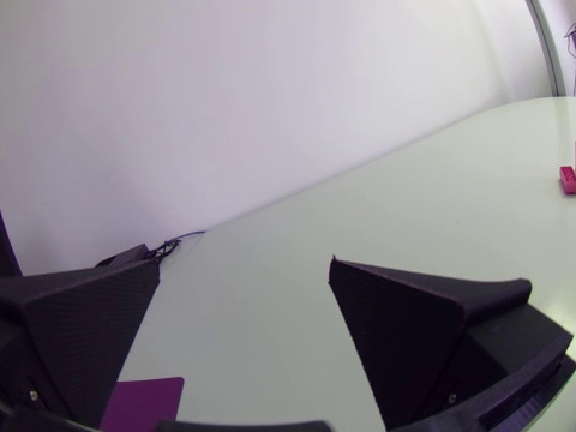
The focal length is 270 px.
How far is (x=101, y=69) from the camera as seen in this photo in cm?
60.2

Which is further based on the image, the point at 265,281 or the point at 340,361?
the point at 265,281

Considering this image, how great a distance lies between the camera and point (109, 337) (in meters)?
0.063

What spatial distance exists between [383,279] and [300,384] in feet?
0.866

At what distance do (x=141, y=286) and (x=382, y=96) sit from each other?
32.60 inches

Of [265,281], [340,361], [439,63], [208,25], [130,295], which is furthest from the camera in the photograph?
[439,63]

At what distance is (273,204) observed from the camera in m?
0.819

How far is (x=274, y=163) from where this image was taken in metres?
0.787

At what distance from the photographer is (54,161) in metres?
0.690

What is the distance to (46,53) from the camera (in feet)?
1.736

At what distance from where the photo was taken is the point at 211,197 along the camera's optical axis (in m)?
0.809

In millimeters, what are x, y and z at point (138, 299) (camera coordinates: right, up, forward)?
(-51, -31, 83)

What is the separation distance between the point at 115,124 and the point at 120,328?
0.835 metres

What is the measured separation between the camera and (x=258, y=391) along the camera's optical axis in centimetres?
28.0

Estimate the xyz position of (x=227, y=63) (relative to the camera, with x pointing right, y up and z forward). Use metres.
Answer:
(-0.155, 0.423, 0.656)

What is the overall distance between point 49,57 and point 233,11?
668 millimetres

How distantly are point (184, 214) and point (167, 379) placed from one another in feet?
1.901

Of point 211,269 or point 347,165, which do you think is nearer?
point 211,269

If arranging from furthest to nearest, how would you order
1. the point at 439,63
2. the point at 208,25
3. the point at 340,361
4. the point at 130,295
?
the point at 439,63, the point at 208,25, the point at 340,361, the point at 130,295

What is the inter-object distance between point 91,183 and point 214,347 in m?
0.731

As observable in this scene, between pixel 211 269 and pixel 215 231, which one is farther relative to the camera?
pixel 215 231

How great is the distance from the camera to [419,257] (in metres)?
0.380

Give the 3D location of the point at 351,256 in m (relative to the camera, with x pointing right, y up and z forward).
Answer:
(0.109, -0.069, 0.459)
